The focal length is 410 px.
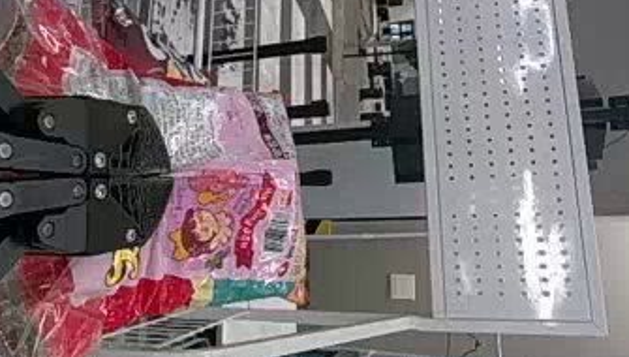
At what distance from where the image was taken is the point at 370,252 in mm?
2116

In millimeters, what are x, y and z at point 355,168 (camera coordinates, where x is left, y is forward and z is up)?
(-222, 2219, 57)

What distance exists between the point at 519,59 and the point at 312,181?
125.9 cm

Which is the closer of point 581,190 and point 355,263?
point 581,190

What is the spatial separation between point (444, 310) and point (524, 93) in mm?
299

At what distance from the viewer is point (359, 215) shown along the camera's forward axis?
217.8 centimetres

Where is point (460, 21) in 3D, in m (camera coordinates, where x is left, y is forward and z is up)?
(-0.206, 0.571, 0.221)

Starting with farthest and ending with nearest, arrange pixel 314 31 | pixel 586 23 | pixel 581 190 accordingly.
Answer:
pixel 314 31 > pixel 586 23 > pixel 581 190

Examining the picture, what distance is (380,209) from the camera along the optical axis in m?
2.16

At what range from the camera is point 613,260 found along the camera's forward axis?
1858 mm

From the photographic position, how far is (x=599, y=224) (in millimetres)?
1892

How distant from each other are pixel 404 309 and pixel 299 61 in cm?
339.2

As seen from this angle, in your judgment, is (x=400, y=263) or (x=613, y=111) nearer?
(x=613, y=111)

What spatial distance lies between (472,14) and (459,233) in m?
0.31

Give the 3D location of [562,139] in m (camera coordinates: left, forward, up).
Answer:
(-0.310, 0.512, 0.048)

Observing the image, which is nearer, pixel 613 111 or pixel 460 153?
pixel 460 153

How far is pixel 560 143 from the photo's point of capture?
511mm

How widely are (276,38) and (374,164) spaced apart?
2245mm

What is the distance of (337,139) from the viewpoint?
150.4 cm

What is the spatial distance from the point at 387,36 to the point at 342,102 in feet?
12.30

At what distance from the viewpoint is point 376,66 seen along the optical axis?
889.7 centimetres

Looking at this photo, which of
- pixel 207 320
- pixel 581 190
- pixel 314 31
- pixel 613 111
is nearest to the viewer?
pixel 581 190

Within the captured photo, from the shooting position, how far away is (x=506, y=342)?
6.171 feet
